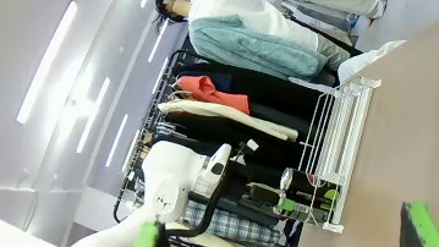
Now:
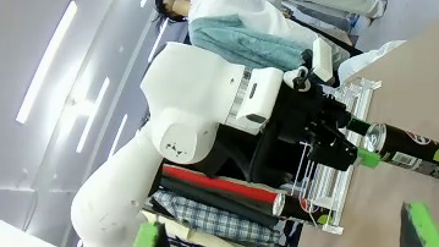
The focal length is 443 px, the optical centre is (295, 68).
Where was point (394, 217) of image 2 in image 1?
[394, 216]
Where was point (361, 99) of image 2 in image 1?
[361, 98]
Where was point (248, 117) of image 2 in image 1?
moved
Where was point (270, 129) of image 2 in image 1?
moved
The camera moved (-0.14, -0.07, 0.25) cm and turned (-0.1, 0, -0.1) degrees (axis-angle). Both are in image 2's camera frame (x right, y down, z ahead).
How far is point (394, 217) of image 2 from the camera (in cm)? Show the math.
Same point in image 1: (394, 216)
Lens distortion: too large to triangulate
Depth ≈ 72.9 cm
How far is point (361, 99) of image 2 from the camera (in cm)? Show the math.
Same point in image 1: (361, 98)
Lens distortion: small
Corrected for the turn = (361, 98) rotated by (0.1, 0, 0.1) degrees = (361, 97)
Shift in y = 97 - 99 = -2 px, too small to triangulate
Depth ≈ 103.7 cm
